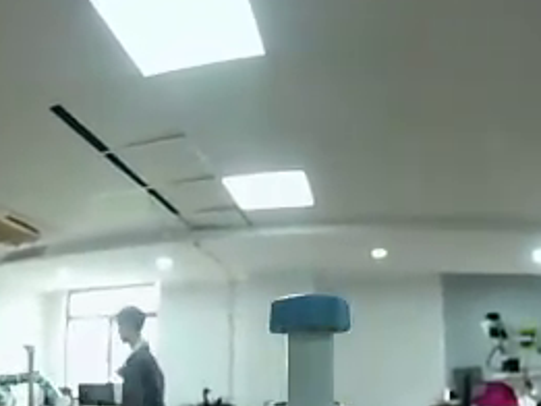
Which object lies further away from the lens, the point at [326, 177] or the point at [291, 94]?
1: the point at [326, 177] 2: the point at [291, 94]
1: the point at [326, 177]
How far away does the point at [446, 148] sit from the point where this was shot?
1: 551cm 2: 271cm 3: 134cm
2: 271cm
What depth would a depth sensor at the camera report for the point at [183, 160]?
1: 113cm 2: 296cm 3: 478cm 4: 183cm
2: 296cm
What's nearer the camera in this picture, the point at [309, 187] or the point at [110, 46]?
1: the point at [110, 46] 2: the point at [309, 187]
1: the point at [110, 46]
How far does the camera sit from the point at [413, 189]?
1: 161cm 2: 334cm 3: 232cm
2: 334cm
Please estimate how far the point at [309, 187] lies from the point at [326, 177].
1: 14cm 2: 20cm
2: 20cm
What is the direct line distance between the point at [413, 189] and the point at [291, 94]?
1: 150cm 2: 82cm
1: 150cm
